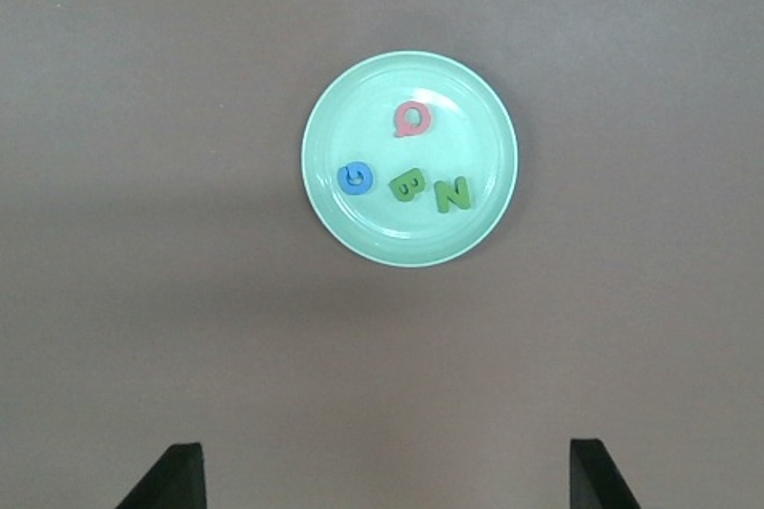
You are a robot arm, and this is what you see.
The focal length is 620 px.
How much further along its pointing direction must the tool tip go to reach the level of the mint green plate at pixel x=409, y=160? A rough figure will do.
Close to 44 centimeters.
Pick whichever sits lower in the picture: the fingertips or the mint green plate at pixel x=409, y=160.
The fingertips are lower in the picture.
